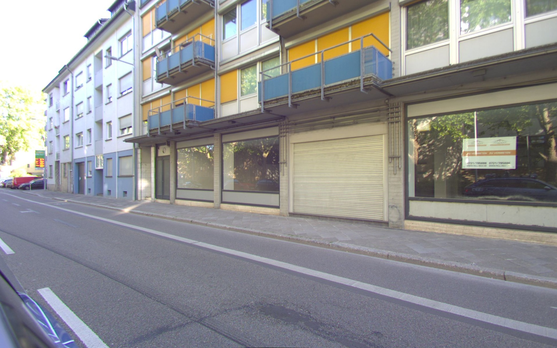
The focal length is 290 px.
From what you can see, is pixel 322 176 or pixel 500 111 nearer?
pixel 500 111

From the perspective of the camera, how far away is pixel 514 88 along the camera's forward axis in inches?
249

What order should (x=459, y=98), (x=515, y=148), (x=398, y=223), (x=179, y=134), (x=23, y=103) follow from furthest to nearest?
(x=23, y=103) > (x=179, y=134) > (x=398, y=223) > (x=459, y=98) > (x=515, y=148)

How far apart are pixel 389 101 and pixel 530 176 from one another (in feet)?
47.4

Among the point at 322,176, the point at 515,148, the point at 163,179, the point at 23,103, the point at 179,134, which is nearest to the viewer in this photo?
the point at 515,148

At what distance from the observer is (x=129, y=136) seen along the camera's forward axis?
1950 centimetres

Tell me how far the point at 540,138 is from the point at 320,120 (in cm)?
977

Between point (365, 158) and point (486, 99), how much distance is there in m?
3.15

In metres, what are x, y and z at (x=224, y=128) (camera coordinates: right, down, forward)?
(-2.19, -1.93, 12.80)

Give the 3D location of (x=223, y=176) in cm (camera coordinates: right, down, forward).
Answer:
(-231, 14, 1310)

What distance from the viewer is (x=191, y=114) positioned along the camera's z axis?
1233 cm

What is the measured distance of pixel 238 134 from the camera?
1240cm

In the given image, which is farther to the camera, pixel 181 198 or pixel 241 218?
pixel 181 198

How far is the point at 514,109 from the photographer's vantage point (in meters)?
6.76

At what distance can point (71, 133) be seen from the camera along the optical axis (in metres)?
29.3

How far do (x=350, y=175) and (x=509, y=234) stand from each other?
4005 millimetres

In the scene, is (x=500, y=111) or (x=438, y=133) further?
(x=438, y=133)

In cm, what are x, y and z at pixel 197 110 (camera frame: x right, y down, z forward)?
(-335, -265, 1258)

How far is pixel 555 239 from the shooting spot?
589 cm

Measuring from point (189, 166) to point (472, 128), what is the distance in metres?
13.7

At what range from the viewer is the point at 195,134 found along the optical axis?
46.5 feet

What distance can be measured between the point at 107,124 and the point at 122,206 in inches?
382

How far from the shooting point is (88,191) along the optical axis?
25746mm
